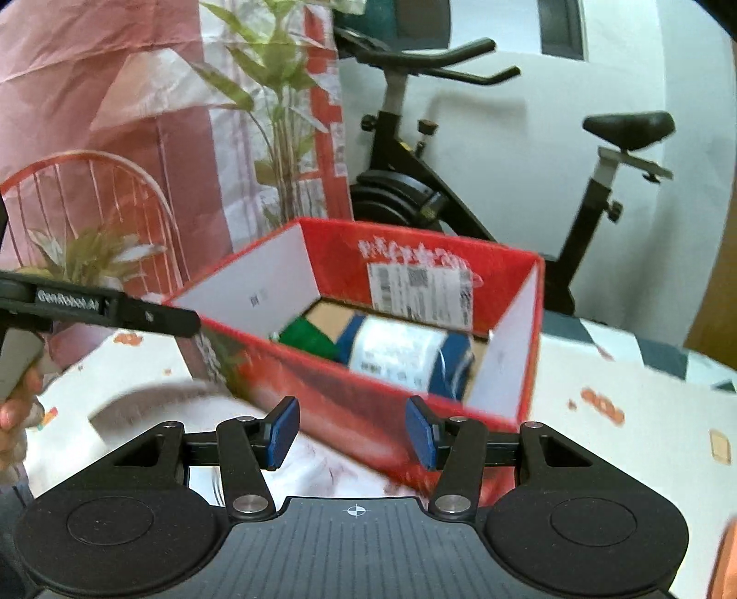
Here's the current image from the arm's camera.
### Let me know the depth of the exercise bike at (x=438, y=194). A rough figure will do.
Approximately 0.86 m.

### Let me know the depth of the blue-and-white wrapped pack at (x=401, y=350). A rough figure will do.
Approximately 0.32 m.

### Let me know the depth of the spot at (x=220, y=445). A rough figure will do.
Approximately 0.08 m.

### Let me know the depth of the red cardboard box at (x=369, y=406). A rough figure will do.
Approximately 0.19 m.

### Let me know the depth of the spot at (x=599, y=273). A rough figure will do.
Approximately 0.93 m.

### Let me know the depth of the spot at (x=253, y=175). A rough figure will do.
Approximately 0.62 m.

